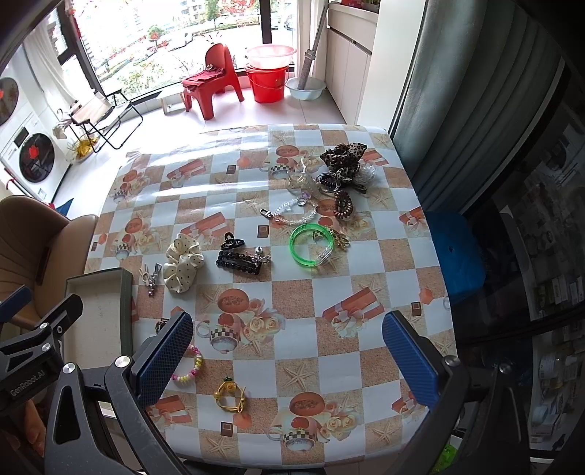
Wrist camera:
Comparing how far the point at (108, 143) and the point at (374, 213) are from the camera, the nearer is the point at (374, 213).
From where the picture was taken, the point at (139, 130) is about 153.4 cm away.
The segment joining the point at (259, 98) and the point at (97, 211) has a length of 151.2 cm.
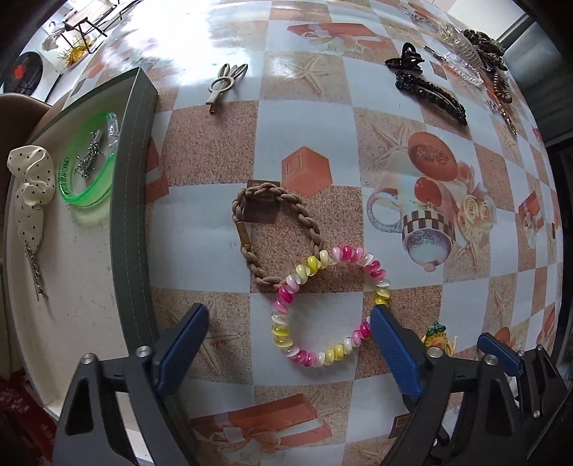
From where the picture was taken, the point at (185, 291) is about 12.2 cm away.
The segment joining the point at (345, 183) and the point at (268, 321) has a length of 9.6 cm.
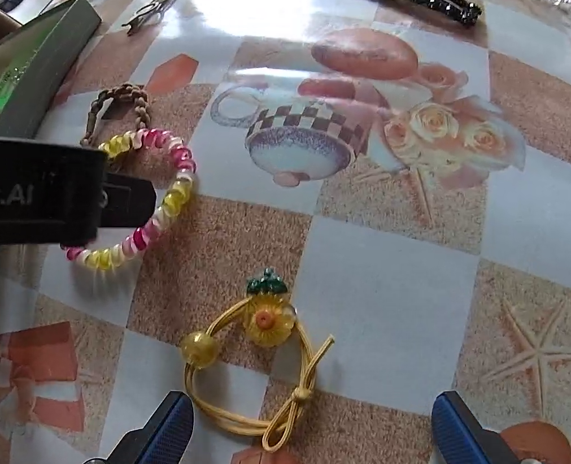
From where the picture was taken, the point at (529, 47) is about 15.4 cm away.
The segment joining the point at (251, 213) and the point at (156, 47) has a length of 14.6 cm.
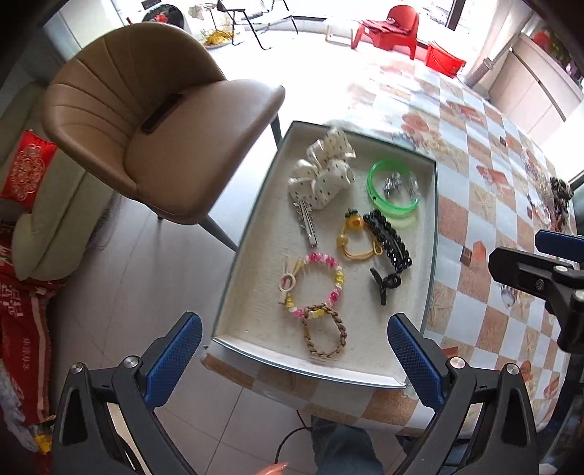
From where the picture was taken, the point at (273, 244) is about 26.3 cm away.
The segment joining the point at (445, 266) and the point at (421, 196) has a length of 10.2 cm.
